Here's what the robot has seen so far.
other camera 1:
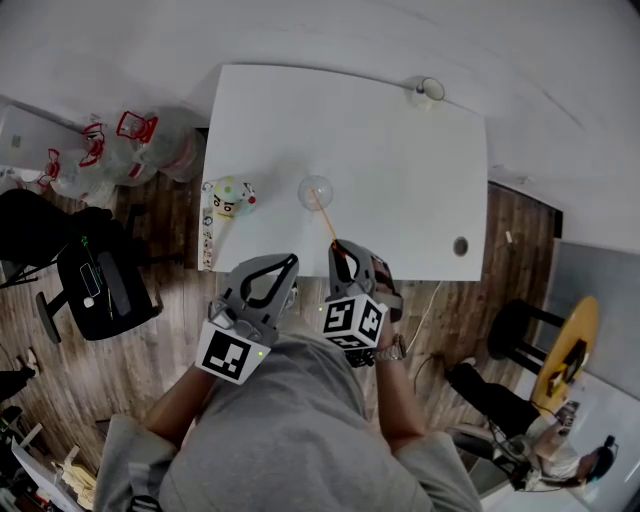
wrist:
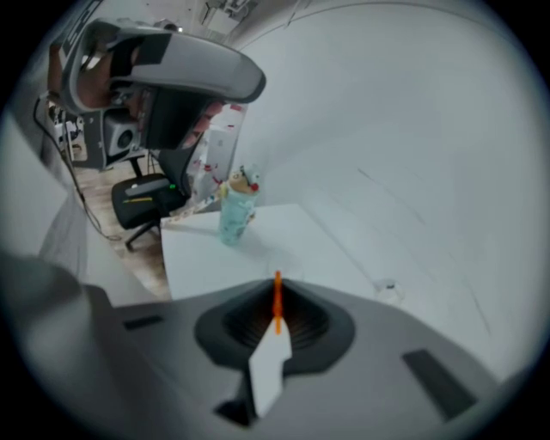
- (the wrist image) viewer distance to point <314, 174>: 60.3 centimetres.
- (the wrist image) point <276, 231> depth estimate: 46.1 centimetres.
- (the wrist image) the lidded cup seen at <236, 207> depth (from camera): 26.7 centimetres.
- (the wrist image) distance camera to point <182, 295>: 20.7 centimetres.
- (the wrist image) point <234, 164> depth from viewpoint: 127.9 centimetres.
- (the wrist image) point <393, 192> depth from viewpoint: 35.8 centimetres.
